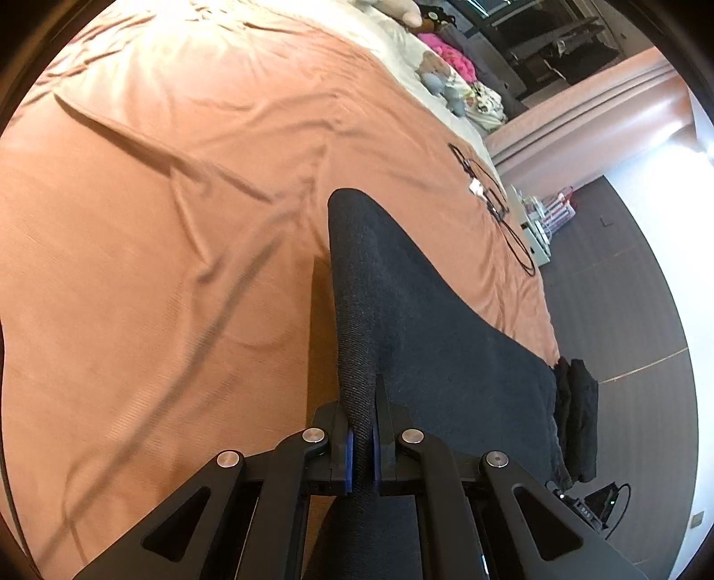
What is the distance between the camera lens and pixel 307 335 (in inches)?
7.59

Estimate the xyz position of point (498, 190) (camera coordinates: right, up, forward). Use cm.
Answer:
(44.3, 36.8, 74.4)

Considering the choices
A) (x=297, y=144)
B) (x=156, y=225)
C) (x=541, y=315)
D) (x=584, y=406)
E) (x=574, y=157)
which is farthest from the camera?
(x=574, y=157)

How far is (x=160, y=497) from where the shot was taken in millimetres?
90

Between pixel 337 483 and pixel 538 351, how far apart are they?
0.618 metres

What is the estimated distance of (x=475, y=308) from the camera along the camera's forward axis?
36.9 centimetres

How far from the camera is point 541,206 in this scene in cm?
125.6

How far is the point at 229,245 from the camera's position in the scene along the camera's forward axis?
0.565 feet

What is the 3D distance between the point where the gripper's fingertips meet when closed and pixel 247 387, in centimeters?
7.3

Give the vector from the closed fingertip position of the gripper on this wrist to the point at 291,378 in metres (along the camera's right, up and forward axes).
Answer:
(-0.045, -0.013, 0.043)

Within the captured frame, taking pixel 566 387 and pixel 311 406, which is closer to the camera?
pixel 311 406

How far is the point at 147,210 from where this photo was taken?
139mm

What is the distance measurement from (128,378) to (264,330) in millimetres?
95

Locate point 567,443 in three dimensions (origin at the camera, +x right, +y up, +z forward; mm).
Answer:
(433, -286, 395)

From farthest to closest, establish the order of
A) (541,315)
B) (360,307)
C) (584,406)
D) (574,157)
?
(574,157) > (541,315) > (584,406) > (360,307)

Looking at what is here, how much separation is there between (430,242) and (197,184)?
0.284 metres

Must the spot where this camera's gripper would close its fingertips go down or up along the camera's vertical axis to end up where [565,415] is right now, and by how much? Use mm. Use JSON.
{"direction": "down", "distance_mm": 198}

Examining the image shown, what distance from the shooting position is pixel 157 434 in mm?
106

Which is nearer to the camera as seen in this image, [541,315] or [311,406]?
[311,406]

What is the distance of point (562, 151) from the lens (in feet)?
3.582

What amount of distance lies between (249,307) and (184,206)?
90 millimetres

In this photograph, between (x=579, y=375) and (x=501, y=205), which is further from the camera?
(x=501, y=205)

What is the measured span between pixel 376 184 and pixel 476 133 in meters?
1.241

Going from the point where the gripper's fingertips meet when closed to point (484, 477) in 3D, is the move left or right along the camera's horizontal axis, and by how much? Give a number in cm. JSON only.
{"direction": "right", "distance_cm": 3.4}

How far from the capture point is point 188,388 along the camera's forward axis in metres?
0.128

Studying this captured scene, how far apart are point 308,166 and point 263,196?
0.079 metres

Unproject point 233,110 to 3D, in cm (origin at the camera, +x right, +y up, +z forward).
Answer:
(-13.5, 20.9, 21.6)
